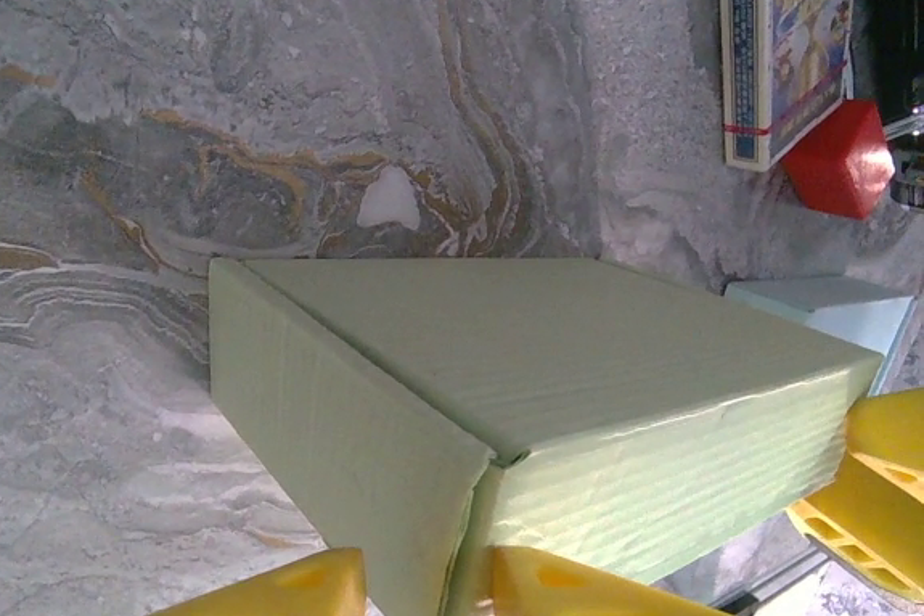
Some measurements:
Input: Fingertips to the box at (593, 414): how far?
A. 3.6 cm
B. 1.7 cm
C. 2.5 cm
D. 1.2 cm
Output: A.
